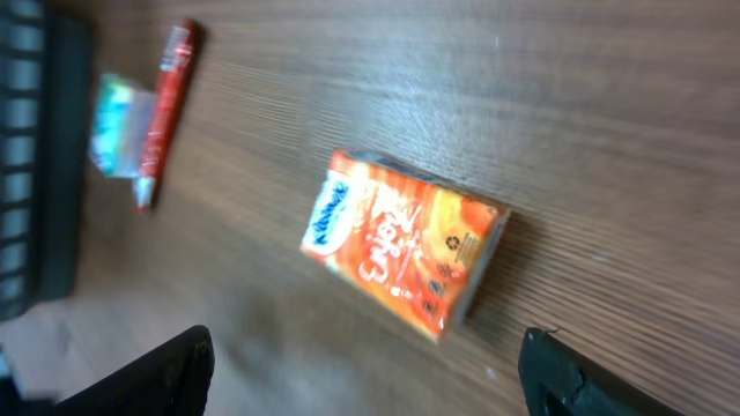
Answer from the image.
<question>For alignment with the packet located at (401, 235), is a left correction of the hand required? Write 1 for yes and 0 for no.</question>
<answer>0</answer>
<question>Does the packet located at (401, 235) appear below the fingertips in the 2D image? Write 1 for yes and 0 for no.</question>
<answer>0</answer>
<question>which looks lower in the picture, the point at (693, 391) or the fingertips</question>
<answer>the point at (693, 391)</answer>
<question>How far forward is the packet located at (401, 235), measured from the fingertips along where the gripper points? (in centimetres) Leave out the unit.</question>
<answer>5.0</answer>
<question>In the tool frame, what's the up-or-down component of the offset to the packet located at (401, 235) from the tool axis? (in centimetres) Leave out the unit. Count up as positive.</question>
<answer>0.5</answer>
